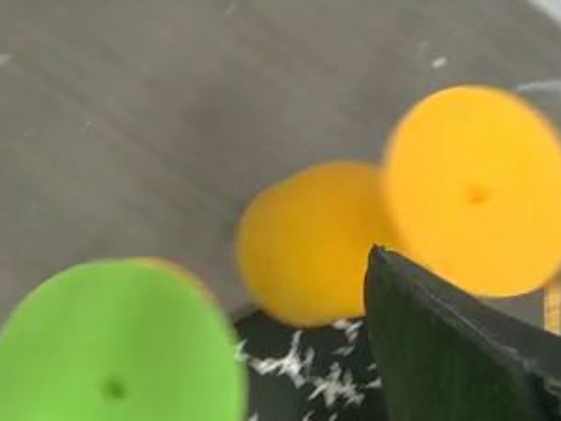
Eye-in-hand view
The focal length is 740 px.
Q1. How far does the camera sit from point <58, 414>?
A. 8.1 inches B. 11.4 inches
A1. A

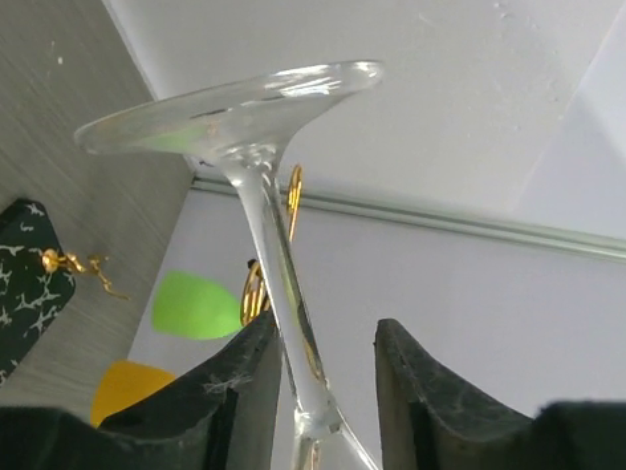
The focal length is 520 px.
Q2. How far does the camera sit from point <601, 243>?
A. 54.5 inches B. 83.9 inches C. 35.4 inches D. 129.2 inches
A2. C

